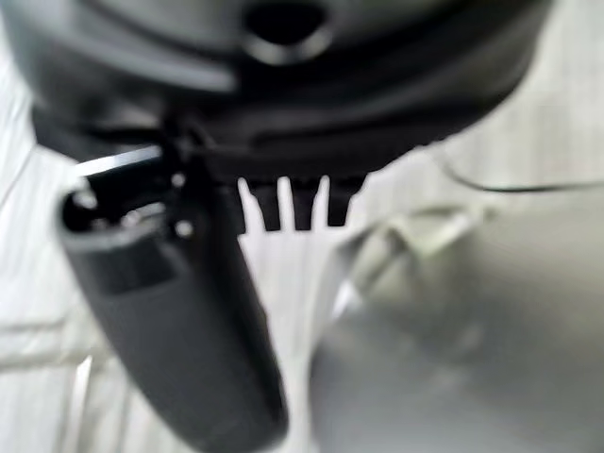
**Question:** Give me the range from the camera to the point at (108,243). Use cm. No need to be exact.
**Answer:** 5 cm.

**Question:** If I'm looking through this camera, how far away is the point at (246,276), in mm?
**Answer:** 72 mm.

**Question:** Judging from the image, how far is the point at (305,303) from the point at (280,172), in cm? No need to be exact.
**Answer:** 65 cm.

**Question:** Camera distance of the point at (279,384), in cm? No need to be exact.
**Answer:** 8 cm.

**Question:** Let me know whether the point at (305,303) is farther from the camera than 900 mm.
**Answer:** Nope.

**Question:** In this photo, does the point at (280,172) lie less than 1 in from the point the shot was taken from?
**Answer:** Nope.

